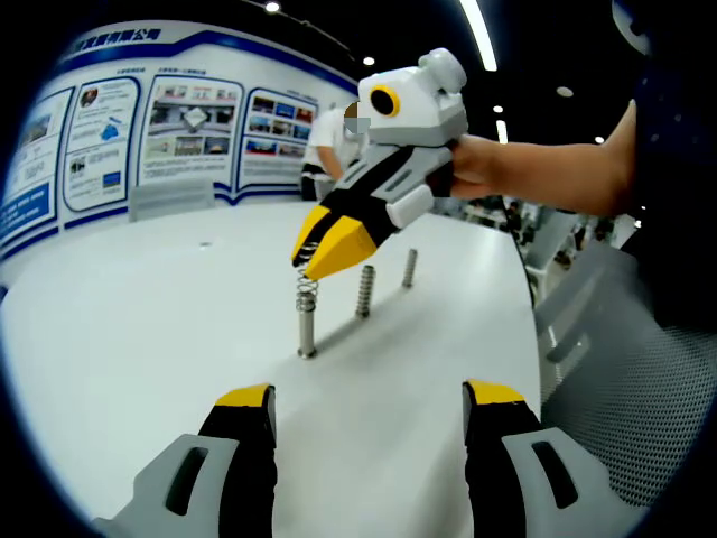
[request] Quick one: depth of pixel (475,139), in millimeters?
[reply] 171 millimeters
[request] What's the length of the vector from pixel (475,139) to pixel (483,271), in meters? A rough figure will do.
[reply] 0.37 meters
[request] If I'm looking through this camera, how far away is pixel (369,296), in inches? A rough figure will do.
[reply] 10 inches
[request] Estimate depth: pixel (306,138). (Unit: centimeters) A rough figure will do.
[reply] 244 centimeters
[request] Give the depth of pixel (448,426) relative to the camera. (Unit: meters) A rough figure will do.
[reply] 0.14 meters
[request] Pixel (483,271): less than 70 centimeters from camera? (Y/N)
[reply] Y
